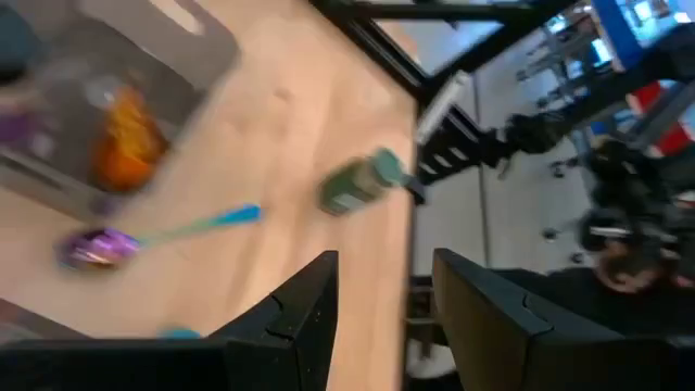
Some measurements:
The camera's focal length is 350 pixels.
The image puts point (122, 295) at a depth of 10 in.
In this image, the depth of point (341, 316) is roughly 15 in.
Looking at point (443, 287) and point (280, 189), the camera sits closer to point (443, 287).
The depth of point (251, 127) is 16 in.
Out of point (326, 333) and point (238, 78), the one further from the camera is point (238, 78).
The direct distance between point (122, 295) and point (341, 316) works out to 9 in.
The estimated distance from point (443, 287) to point (238, 78) is 15 in.
